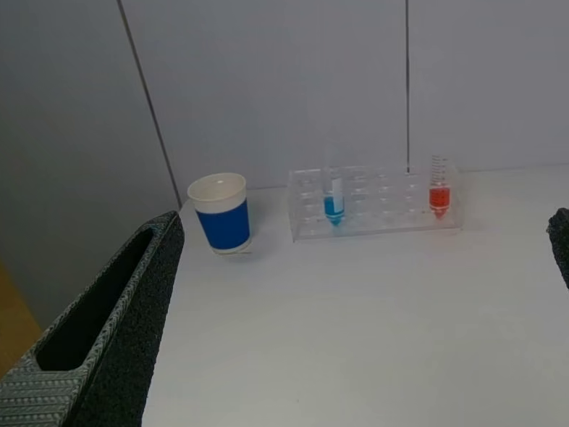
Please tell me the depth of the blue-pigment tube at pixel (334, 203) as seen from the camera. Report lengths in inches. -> 25.2 in
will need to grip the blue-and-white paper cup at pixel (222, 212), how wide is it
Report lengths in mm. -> 65 mm
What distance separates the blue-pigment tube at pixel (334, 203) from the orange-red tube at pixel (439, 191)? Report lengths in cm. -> 14.8 cm
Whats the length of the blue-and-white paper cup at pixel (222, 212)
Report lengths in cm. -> 11.2 cm
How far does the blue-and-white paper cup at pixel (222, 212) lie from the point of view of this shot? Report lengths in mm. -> 601 mm
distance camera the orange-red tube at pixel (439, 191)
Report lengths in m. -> 0.655 m
